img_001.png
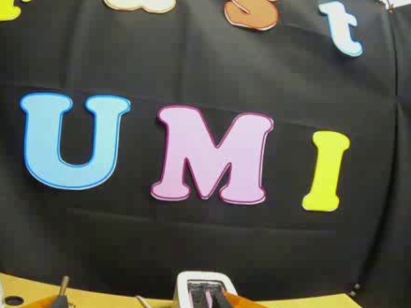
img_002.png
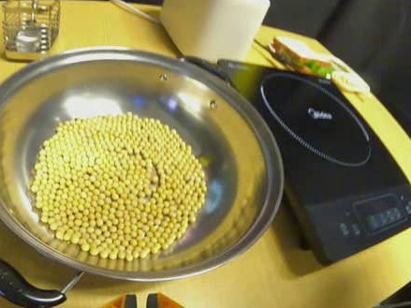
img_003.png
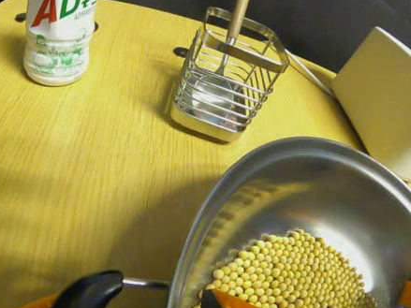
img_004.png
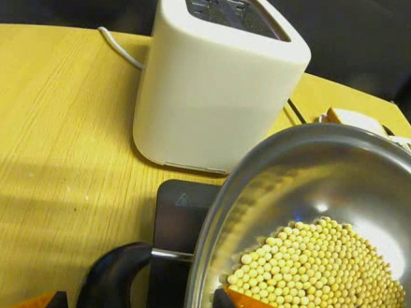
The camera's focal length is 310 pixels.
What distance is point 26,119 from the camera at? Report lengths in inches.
11.4 inches
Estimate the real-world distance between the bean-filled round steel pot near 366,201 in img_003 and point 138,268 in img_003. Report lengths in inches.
7.8 inches
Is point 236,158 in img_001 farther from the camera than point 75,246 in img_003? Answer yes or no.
yes
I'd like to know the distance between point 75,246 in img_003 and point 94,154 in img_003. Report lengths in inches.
3.3 inches
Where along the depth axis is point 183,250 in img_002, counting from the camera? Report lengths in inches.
9.2 inches
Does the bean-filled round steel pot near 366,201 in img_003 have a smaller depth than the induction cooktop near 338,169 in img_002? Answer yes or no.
yes
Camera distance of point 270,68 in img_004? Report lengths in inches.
8.5 inches
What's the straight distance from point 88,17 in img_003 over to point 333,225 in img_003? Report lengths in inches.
11.4 inches
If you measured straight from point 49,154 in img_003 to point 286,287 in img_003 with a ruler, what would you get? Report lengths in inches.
8.0 inches
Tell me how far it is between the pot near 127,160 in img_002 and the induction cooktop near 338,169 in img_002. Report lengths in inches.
9.7 inches
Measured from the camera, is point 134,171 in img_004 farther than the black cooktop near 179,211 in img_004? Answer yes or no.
yes
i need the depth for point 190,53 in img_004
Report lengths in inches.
8.0 inches
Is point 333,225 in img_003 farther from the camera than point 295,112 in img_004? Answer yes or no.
no
